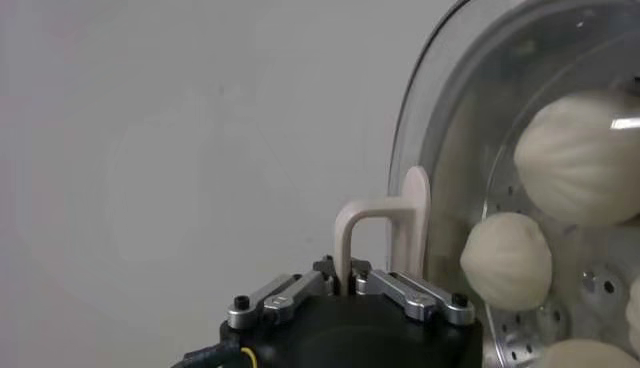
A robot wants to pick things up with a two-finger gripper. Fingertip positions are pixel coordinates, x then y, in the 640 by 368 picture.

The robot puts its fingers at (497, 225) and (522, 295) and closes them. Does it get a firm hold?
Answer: No

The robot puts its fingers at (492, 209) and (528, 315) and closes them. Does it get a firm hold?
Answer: Yes

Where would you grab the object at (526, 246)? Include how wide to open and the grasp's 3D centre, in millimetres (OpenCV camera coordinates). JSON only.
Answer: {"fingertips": [[498, 206], [520, 321]], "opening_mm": 90, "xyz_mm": [148, 58, 260]}

